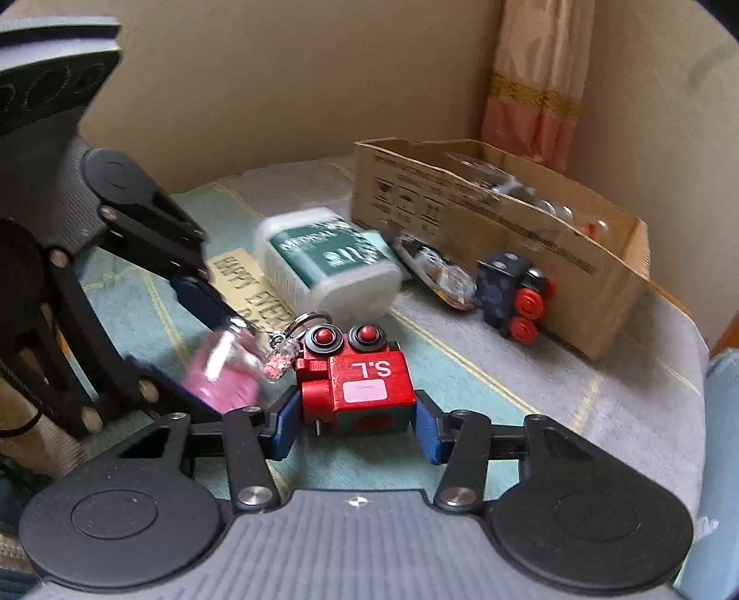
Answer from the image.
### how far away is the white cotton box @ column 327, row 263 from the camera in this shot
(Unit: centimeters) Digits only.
18.7

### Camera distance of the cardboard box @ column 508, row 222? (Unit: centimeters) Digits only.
20.8

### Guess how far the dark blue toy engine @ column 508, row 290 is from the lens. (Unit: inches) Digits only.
7.7

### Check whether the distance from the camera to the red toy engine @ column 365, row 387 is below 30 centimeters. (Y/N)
Y

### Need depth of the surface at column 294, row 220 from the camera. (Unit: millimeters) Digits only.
220

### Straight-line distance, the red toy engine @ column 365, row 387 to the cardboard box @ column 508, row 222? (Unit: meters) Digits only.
0.155

